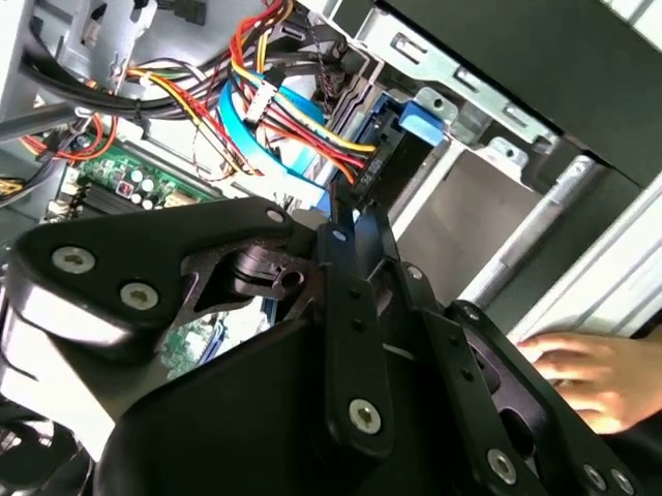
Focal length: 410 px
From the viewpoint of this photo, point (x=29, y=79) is 193 millimeters away.
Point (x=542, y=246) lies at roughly 164 millimeters from the camera.
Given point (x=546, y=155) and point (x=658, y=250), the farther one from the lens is point (x=658, y=250).
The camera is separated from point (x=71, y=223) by 72 millimeters.
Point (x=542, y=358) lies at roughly 384 millimeters from the camera.
